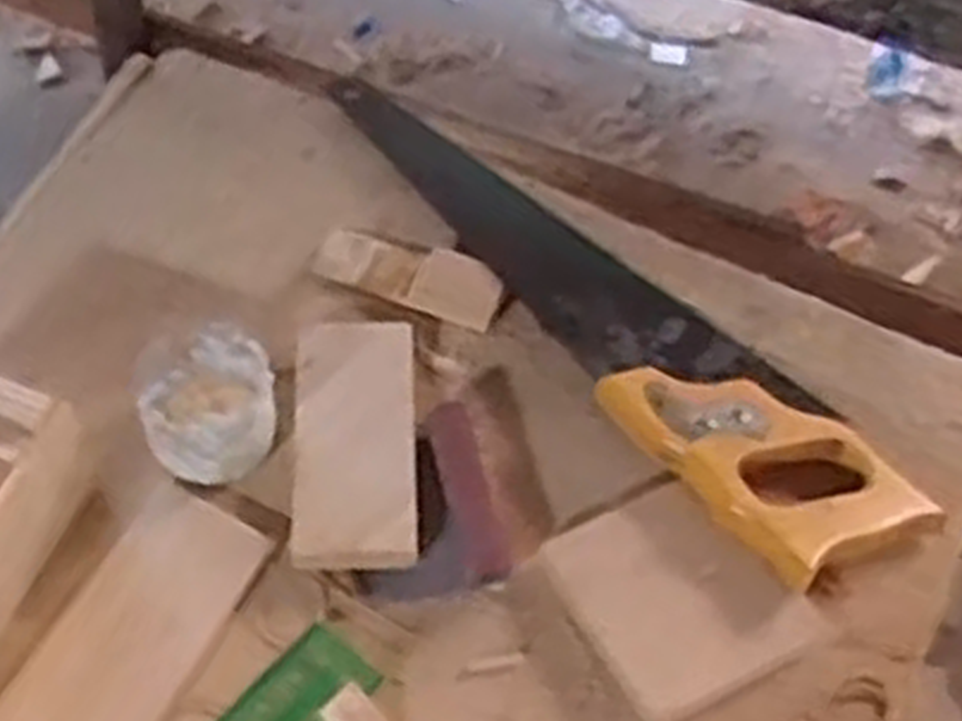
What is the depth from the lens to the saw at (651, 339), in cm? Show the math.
Edges: (330, 91), (880, 552)
Actual size across the view ≈ 37.6 cm
Size in the image = √((880 - 330)² + (552 - 91)²) = 718 px
Focal length ≈ 1390 px
Distance = focal length · actual size / size in the image = 1390 · 37.6 / 718 = 72.8 cm
